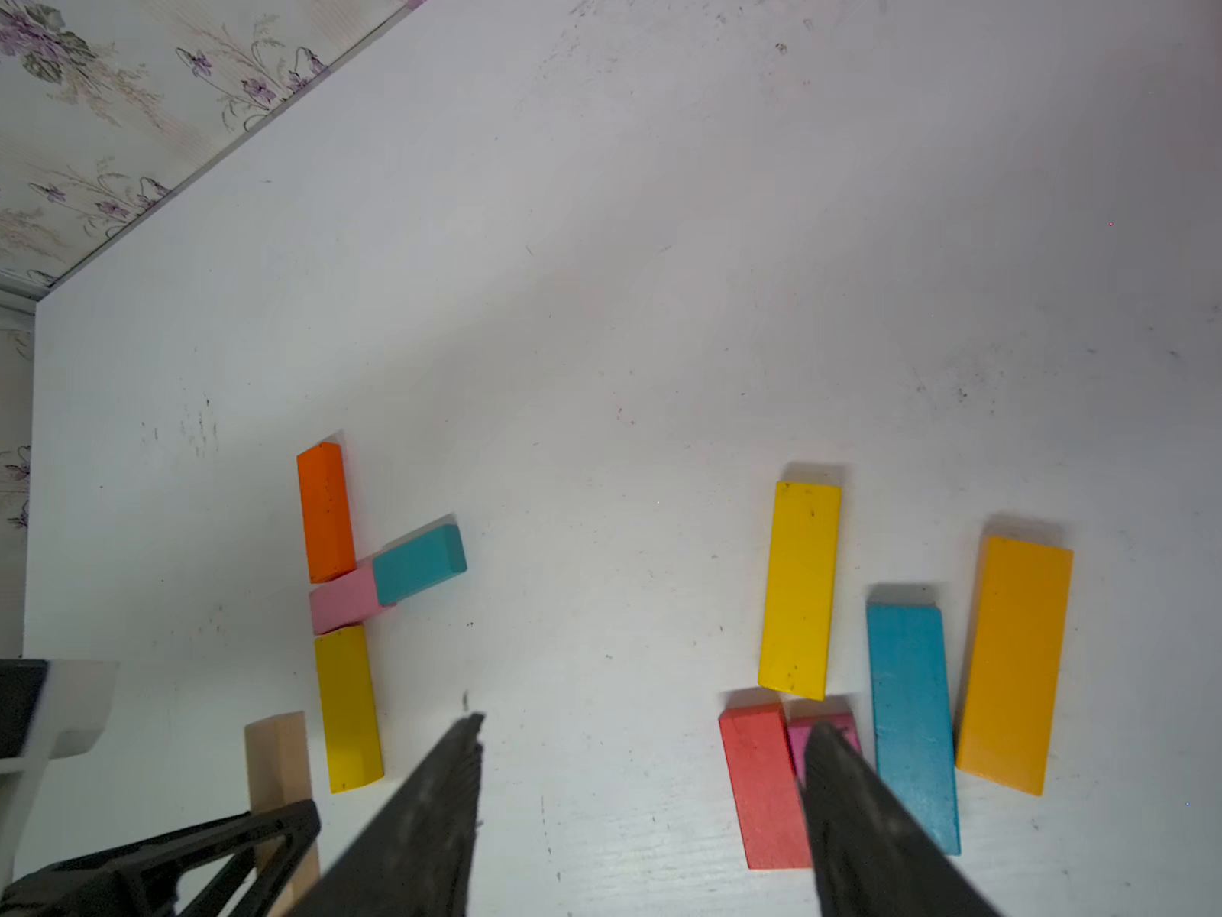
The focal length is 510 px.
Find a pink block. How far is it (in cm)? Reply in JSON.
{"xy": [346, 600], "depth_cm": 33.3}
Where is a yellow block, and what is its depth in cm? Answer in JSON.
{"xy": [1028, 571], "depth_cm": 21.6}
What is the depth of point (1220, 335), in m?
0.211
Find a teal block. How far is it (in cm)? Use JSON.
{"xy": [417, 565], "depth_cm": 31.7}
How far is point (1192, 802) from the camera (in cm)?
19.4
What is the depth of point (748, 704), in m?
0.253
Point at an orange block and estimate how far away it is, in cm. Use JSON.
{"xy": [320, 463], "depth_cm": 36.2}
